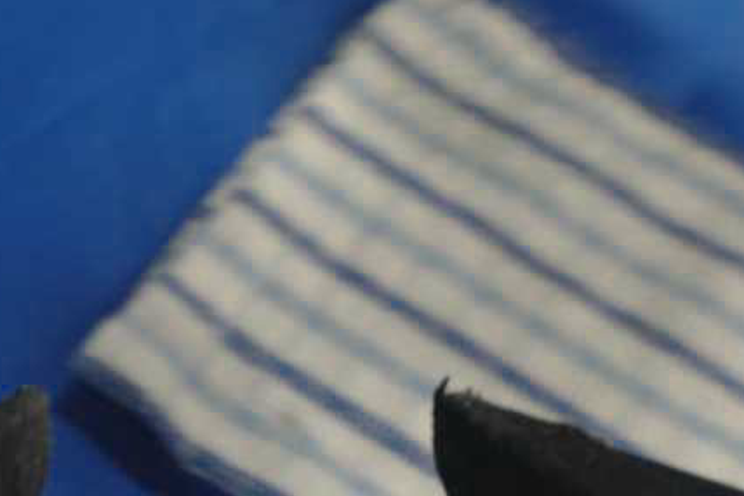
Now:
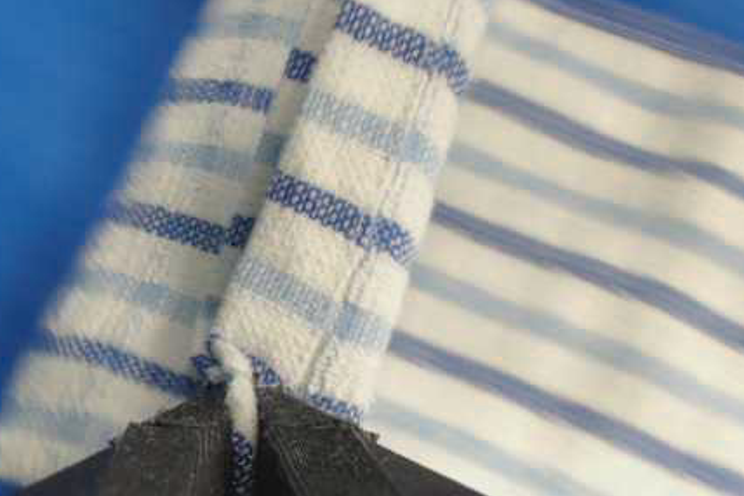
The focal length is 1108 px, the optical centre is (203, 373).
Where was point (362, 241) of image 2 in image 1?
[732, 393]
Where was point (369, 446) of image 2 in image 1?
moved
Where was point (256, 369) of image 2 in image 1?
moved
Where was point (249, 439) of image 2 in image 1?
moved
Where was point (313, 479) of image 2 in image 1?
on the gripper
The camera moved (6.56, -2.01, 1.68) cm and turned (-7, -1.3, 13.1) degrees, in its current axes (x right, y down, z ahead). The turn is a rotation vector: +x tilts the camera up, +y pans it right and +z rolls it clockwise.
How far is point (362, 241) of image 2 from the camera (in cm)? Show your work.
In image 1: (732, 393)
Lens distortion: small
Corrected for the turn = (732, 393) rotated by (7, 1.3, -13.1) degrees = (745, 131)
Shift in x = 745 - 362 = 383 px
Pixels from centre = 745 - 203 = 542 px
Depth = (focal length * move right - pixels from centre * move ahead) / shift = (1108 * 6.56 - 542 * 1.68) / 383 = (7268.48 - 910.56) / 383 = 6357.92 / 383 = 16.6 cm
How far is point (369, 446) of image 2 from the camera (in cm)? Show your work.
In image 1: it moved, so can't triangulate
Depth ≈ 12.7 cm
